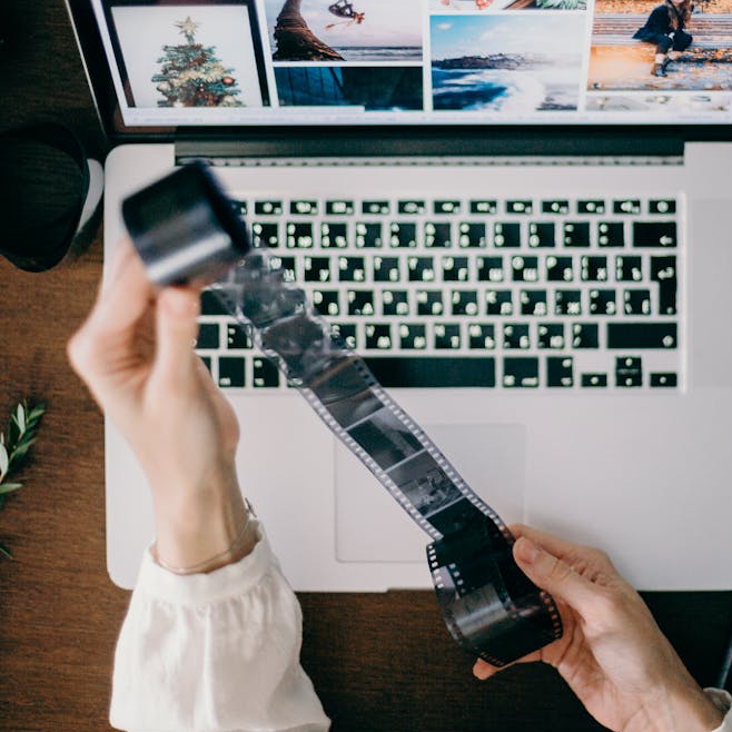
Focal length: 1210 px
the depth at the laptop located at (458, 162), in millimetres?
636 millimetres

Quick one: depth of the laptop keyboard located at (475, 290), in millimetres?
632 millimetres

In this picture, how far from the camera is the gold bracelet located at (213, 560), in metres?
0.59 metres

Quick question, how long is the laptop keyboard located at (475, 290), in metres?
0.25 metres

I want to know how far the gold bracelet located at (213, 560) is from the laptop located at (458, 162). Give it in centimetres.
23 centimetres

